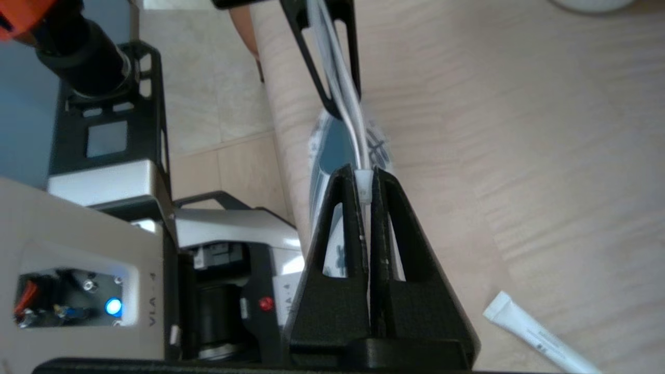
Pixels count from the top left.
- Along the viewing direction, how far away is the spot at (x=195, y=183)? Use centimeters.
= 122.7
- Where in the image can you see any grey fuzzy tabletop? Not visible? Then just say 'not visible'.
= not visible
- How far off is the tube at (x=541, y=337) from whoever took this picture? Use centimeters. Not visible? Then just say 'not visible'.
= 19.2
